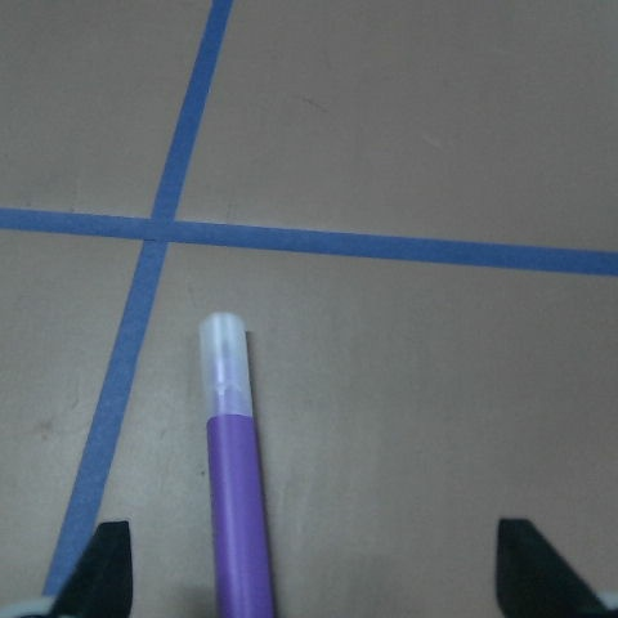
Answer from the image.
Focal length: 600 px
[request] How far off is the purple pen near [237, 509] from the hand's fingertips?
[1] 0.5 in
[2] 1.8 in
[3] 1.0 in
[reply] [3] 1.0 in
